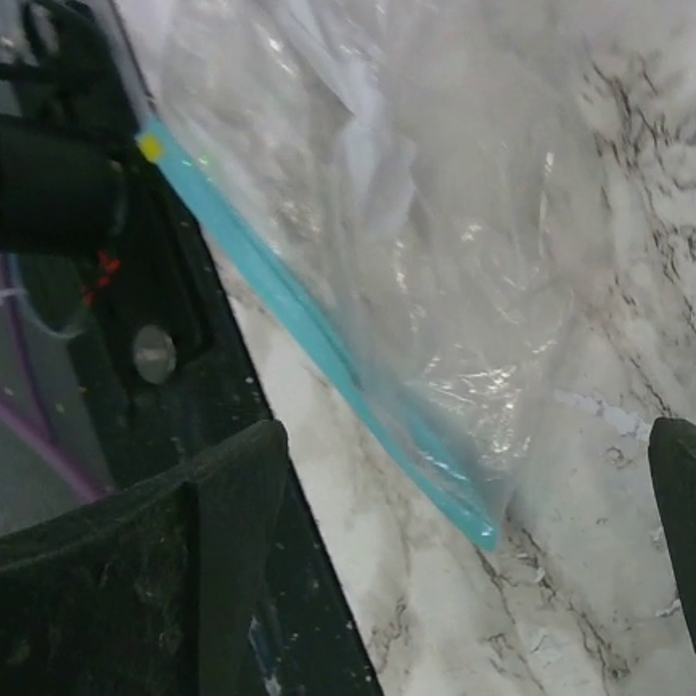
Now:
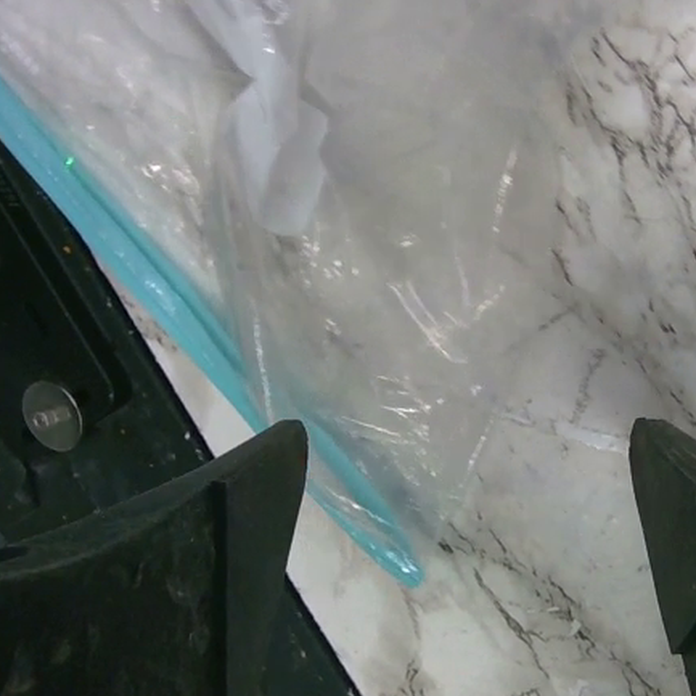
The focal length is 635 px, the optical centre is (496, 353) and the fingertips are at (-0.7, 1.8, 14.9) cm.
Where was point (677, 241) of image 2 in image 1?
[640, 226]
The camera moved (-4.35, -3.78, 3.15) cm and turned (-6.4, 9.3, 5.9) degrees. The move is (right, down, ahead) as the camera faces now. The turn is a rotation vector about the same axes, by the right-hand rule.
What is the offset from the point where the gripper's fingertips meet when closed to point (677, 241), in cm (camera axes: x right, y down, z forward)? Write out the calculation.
Same point in image 1: (640, 226)
Lens distortion: small
Corrected for the turn = (640, 226) rotated by (6.4, -9.3, -5.9) degrees = (520, 145)
Disparity in x = 520 - 677 = -157 px
Pixels from centre = 520 - 496 = 24 px
Depth = (focal length × move right - pixels from centre × move ahead) / disparity = (635 × (-4.35) - 24 × 3.15) / (-157) = (-2762.25 - 75.6) / (-157) = -2837.85 / (-157) = 18.1 cm
Right of the camera = (x - centre x) × depth / focal length = (677 - 496) × 18.1 / 635 = 5.2 cm
Down from the camera = (y - centre y) × depth / focal length = (241 - 353) × 18.1 / 635 = -3.2 cm
Offset = (right, down, depth) - fingertips = (5.2, -3.2, 18.1) - (-0.7, 1.8, 14.9) = (5.9, -5.0, 3.2) cm
Between the fingers? no
